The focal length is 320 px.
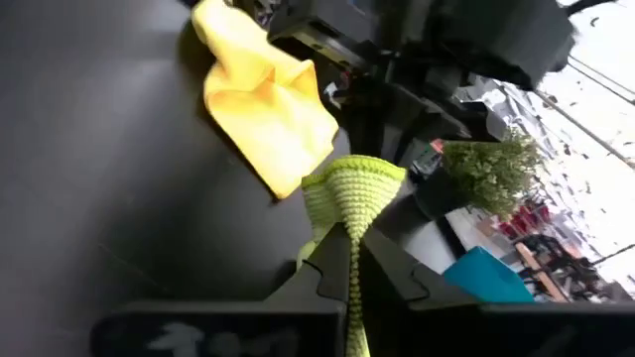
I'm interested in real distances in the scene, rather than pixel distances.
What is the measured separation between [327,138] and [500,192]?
289 mm

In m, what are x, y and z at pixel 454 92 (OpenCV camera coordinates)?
(0.089, -0.057, 0.209)

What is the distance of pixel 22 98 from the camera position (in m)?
0.148

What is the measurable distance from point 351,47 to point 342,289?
15.1 cm

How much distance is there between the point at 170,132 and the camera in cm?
21.1

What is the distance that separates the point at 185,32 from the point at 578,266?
3.495m

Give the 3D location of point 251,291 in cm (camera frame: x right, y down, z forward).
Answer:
(-3.9, 6.4, 18.3)

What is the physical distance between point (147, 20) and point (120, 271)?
232 mm

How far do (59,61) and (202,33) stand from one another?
6.27 inches

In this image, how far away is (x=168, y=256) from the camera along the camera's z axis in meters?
0.157

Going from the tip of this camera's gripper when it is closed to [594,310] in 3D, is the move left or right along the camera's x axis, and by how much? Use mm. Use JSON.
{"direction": "right", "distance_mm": 19}

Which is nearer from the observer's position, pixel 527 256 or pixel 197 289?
pixel 197 289

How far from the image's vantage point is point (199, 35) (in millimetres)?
319

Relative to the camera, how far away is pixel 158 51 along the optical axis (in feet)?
0.846

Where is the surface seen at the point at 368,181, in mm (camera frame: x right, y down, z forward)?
(16, 1, 103)

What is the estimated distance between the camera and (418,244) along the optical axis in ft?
1.509

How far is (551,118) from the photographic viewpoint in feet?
10.832

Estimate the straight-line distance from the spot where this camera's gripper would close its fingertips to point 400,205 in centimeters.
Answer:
42.3

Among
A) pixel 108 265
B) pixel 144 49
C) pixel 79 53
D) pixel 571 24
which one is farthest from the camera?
pixel 144 49

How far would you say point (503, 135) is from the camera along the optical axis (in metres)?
0.241

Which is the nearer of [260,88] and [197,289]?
[197,289]

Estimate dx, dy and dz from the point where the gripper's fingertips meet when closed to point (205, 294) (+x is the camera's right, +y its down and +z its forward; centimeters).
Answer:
(-6.7, 3.9, 5.1)

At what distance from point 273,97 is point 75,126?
0.208 m

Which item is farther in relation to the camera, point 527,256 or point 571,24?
point 527,256

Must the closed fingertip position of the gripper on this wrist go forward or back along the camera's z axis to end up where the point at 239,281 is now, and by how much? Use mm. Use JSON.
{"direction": "forward", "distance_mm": 71}

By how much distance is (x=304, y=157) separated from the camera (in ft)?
1.088

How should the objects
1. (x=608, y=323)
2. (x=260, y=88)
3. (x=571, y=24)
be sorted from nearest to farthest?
(x=608, y=323), (x=571, y=24), (x=260, y=88)
